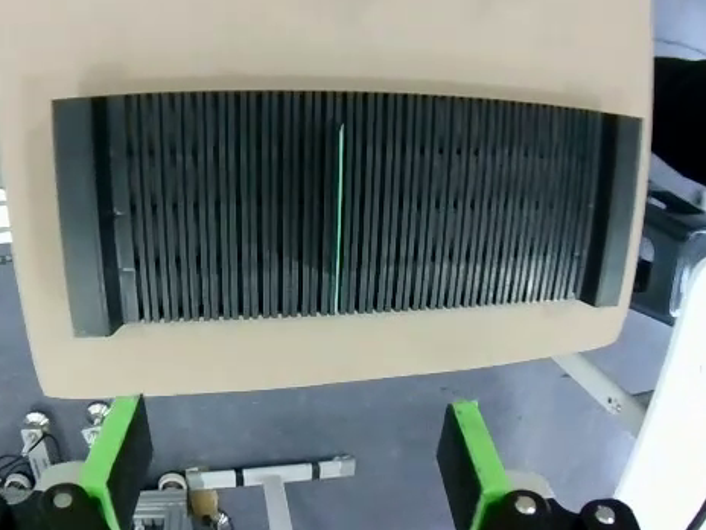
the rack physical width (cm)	17.7
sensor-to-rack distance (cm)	40.2
